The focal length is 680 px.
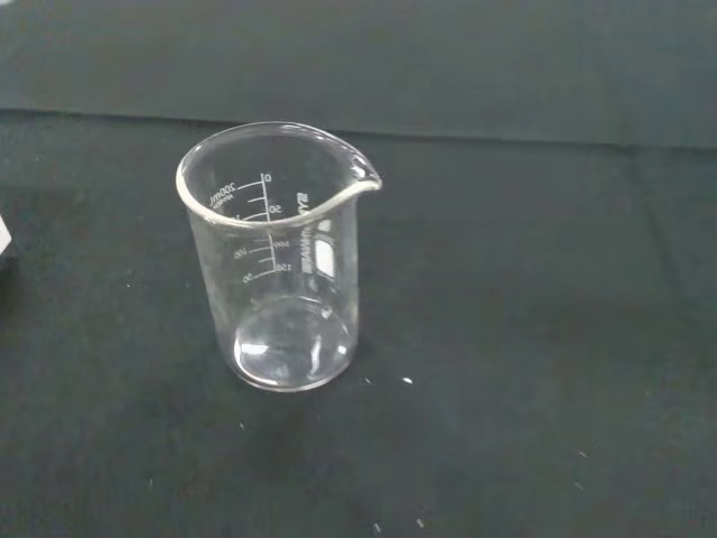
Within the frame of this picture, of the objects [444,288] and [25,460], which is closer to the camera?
[25,460]

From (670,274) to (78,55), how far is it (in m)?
0.448

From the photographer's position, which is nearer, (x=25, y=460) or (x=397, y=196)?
(x=25, y=460)

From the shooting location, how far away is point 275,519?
255mm

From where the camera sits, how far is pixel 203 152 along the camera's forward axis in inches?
10.55

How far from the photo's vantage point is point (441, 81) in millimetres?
503

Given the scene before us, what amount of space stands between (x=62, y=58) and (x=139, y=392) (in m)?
0.343

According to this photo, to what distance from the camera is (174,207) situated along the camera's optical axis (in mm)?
393

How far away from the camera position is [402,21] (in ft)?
1.901

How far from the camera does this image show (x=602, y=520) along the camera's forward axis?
0.254m

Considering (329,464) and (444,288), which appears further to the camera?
(444,288)

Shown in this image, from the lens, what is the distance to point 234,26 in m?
0.572

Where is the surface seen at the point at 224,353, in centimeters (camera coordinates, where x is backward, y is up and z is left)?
(-30.2, -3.7, 6.0)

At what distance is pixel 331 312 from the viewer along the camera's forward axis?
0.280 meters

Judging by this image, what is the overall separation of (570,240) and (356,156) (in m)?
0.157

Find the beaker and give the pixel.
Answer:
(279, 259)

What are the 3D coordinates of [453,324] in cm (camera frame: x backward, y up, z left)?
(-32.6, -2.6, -4.4)

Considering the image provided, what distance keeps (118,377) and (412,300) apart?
0.461ft
